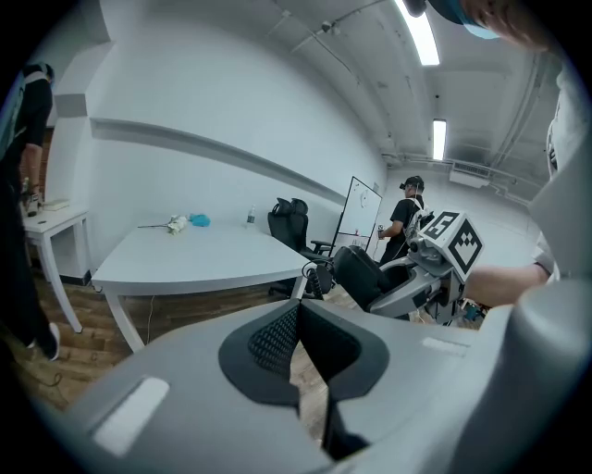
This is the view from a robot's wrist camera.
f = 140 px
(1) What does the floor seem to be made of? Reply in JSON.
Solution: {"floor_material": "wood or wood-look planks"}
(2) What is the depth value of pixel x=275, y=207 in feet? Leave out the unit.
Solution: 4.6
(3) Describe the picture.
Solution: A fisheye view past a gripper with dark textured fingers shows a room with white tables, a black office chair, a whiteboard and several people, with a black-and-white marker cube on a device at the right.
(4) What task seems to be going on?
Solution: People seem to be using hand-held grippers in a room with tables, perhaps to record demonstrations, though the exact task isn't clear.
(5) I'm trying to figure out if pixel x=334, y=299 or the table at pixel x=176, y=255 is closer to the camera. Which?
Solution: table at pixel x=176, y=255
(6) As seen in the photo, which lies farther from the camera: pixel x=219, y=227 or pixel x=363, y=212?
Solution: pixel x=363, y=212
